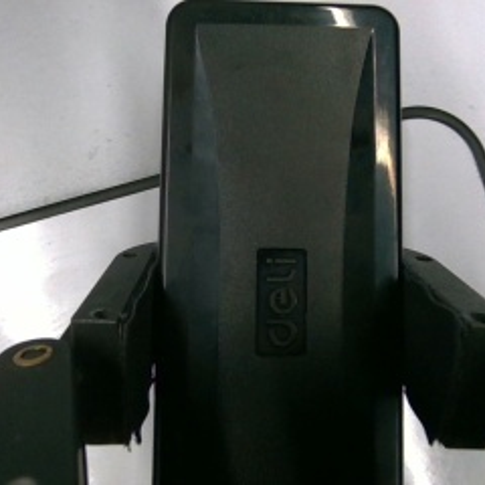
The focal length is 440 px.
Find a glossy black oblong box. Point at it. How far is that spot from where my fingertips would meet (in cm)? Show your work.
Where the fingertips would meet: pixel (260, 267), depth ≈ 11.2 cm
Glossy black oblong box: pixel (277, 354), depth ≈ 7.7 cm
Forward = object depth − fingertip depth = 7.7 − 11.2 = -3.5 cm
Right of the fingertips ≈ 0.0 cm
Down from the fingertips ≈ 1.3 cm
Straight-line distance = √(forward² + right² + down²) = √((-3.5)² + 0.0² + 1.3²) = 3.7 cm
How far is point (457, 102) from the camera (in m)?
0.130
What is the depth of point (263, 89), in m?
0.081
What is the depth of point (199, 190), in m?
0.080
